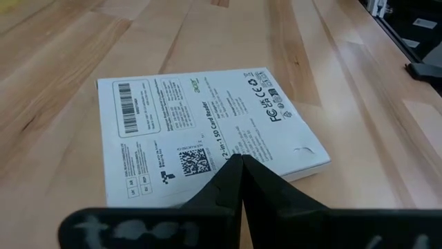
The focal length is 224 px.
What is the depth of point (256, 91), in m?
0.142
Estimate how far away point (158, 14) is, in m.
0.187
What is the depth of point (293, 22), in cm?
21.9
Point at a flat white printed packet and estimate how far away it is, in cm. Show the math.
Pixel: (208, 124)
Opposite edges: (101, 145), (311, 131)
Size in pixels = √((311 - 101)² + (145 - 131)²) = 210 px
Physical size ≈ 11.0 cm
Distance from the camera = focal length × physical size / size in pixels = 224 × 11.0 / 210 = 11.7 cm
